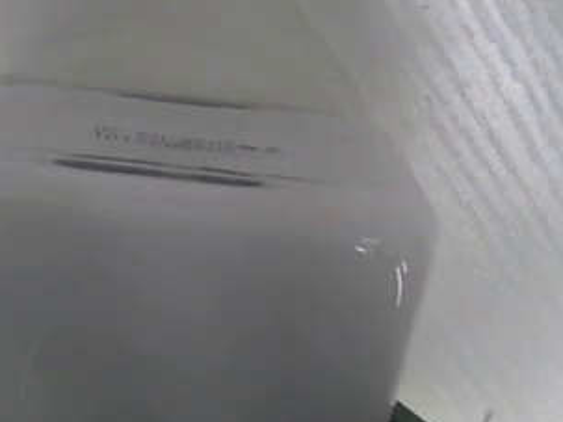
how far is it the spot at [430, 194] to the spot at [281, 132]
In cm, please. Looks like 3.5 centimeters.
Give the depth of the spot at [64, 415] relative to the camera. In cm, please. Its depth is about 9.6 centimeters.
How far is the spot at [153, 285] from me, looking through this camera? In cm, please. 9.0 centimeters.
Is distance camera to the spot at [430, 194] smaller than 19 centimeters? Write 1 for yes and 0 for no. 1
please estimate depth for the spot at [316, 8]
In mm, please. 126 millimeters, roughly.
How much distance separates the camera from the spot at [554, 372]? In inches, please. About 6.0 inches from the camera.
